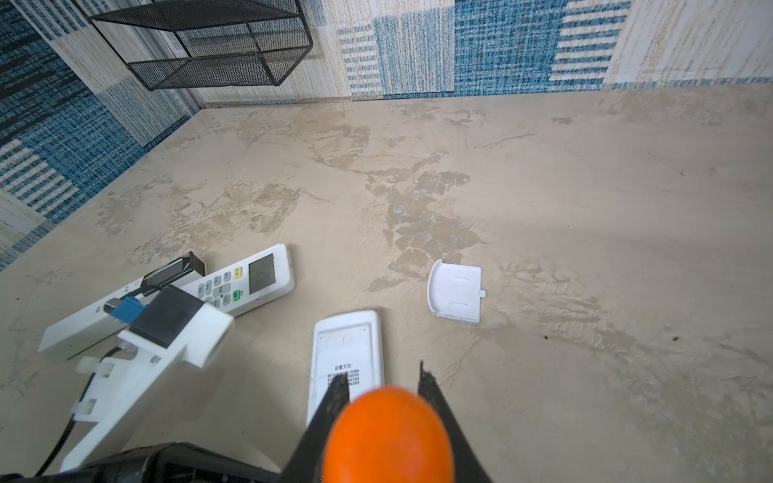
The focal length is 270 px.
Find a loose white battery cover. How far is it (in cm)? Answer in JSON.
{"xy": [454, 293], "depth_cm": 23.2}
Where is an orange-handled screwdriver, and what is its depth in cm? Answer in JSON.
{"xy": [389, 435], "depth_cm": 5.6}
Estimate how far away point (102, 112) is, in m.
0.54
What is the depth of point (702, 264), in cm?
20.9
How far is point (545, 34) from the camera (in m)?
0.38
